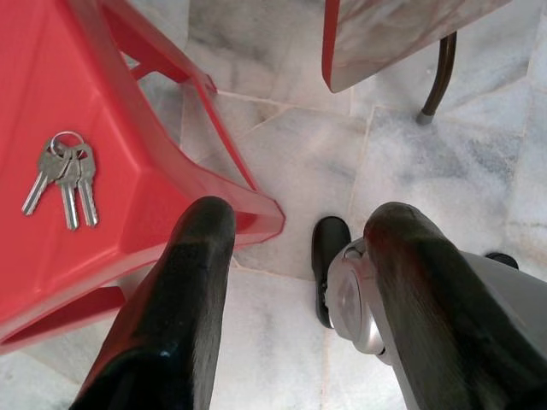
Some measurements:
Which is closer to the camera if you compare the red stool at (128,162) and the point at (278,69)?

The red stool at (128,162)

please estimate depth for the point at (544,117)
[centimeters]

60.9 centimeters

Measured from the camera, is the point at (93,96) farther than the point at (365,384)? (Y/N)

N

